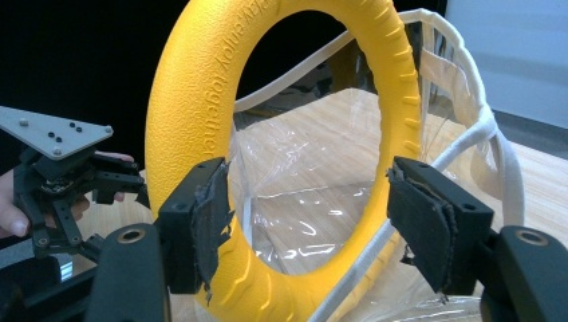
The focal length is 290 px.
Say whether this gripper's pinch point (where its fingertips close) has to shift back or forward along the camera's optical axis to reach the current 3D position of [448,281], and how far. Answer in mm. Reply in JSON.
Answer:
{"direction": "back", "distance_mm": 40}

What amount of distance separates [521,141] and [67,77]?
72.39 inches

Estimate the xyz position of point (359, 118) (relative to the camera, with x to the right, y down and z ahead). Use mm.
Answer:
(144, -79, 550)

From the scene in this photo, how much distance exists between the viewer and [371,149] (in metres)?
0.461

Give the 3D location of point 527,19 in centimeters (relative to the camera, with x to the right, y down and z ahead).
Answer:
(105.5, -61.1, 125.4)

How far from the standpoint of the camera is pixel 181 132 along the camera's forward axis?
0.471 feet

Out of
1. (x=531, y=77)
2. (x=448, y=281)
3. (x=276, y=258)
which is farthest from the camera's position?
(x=531, y=77)

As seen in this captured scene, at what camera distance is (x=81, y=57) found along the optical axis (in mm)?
965

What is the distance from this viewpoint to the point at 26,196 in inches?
9.89

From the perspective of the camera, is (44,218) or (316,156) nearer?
(44,218)

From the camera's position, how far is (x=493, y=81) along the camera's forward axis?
4.731 ft

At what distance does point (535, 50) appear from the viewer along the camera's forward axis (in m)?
1.270

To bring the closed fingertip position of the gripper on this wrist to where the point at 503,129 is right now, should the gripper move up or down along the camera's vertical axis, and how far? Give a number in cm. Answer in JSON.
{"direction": "up", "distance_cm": 15.6}

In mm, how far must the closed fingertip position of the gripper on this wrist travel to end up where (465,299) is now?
240

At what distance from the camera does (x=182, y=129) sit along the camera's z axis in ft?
0.471

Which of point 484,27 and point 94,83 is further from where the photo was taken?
point 484,27

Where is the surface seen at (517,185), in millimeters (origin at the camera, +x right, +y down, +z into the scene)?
(157, 17, 194)

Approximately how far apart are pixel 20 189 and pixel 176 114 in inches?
8.28

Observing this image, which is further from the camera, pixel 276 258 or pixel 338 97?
pixel 338 97

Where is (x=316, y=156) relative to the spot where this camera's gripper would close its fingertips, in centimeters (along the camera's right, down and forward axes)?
(4.5, -1.4, 36.0)

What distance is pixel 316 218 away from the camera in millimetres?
362

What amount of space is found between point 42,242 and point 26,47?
37.93 inches

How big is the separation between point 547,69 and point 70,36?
1.861m

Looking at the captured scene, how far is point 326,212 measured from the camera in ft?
1.206

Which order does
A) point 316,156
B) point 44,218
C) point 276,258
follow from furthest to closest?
1. point 316,156
2. point 276,258
3. point 44,218

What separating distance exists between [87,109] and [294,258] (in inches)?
41.69

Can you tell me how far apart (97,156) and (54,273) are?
0.674ft
